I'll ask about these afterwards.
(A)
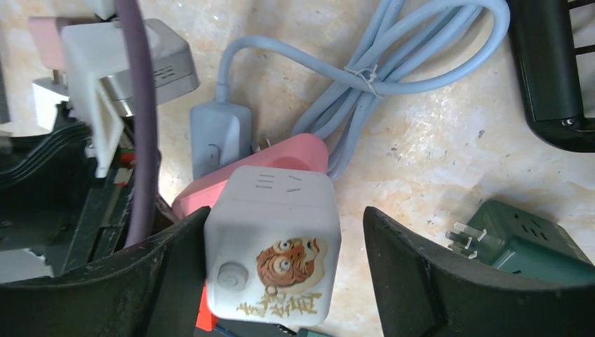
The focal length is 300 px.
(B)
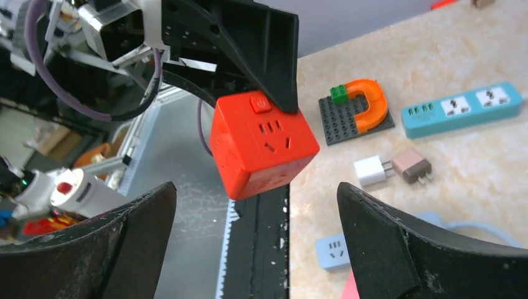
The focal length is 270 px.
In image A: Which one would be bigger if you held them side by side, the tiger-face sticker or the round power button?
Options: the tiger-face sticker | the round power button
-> the tiger-face sticker
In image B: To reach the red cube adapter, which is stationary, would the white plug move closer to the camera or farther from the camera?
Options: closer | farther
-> closer
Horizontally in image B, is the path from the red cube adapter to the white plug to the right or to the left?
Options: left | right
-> right
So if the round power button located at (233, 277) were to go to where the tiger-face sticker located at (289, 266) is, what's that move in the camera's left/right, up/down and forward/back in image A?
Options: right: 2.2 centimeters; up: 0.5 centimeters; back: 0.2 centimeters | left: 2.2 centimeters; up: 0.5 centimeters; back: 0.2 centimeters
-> right: 2.2 centimeters; up: 0.5 centimeters; back: 0.2 centimeters
